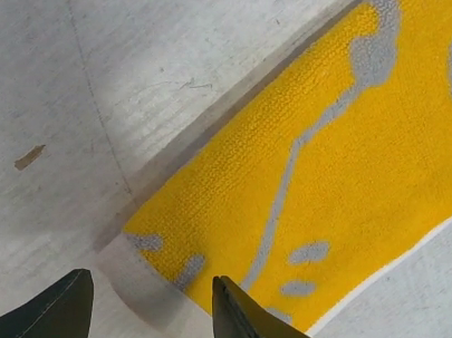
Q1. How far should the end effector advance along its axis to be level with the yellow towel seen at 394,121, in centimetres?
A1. 6.6cm

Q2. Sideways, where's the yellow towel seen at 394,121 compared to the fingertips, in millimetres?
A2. right 96mm

